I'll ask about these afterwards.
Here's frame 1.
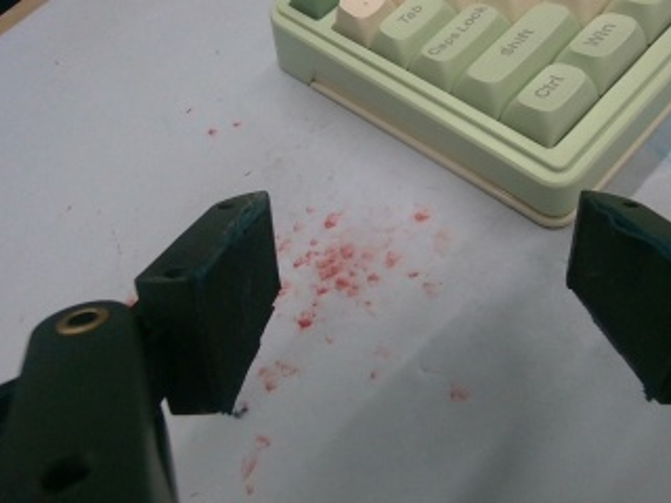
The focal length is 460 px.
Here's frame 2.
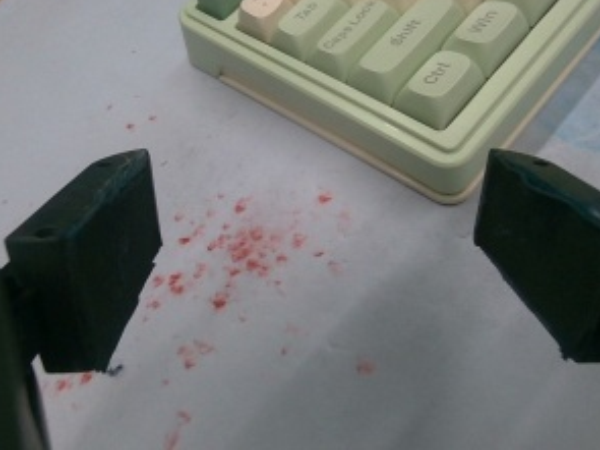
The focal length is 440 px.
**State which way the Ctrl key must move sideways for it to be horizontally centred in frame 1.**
left

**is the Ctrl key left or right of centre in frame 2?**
right

